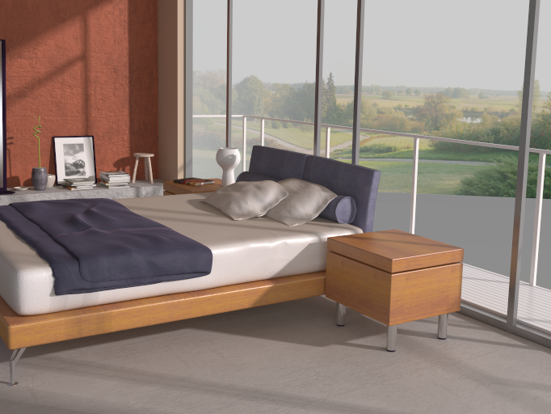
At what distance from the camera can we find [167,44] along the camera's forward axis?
842 cm

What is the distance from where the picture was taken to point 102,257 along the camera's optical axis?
3845 mm

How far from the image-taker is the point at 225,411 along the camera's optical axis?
3376mm

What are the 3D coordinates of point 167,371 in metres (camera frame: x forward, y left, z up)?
(3.83, 0.57, -0.86)

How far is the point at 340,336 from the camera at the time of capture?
14.3ft

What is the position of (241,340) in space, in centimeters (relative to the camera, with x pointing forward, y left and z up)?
(429, 20, -79)

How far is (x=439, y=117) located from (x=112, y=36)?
17690mm

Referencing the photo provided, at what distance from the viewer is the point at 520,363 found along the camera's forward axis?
3972 mm

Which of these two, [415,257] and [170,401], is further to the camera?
[415,257]

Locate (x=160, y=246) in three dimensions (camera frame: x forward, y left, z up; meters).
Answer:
(4.06, 0.64, -0.22)

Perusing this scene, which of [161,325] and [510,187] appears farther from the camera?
[510,187]

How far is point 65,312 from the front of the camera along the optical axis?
12.5 feet

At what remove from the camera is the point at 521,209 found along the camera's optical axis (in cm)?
429

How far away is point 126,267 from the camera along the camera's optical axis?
389 centimetres

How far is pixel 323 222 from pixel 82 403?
2.07 m

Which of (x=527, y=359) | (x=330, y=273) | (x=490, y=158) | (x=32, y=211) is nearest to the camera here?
(x=527, y=359)

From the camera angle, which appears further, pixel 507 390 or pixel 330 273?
pixel 330 273

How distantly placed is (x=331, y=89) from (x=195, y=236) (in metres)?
20.9

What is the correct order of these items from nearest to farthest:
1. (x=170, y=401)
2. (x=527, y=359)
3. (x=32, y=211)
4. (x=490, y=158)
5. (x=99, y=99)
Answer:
(x=170, y=401), (x=527, y=359), (x=32, y=211), (x=99, y=99), (x=490, y=158)

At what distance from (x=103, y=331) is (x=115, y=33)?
534 cm

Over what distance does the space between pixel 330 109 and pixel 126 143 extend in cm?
1680

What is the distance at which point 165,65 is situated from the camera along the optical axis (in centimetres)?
853

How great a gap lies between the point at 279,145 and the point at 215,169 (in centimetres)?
251
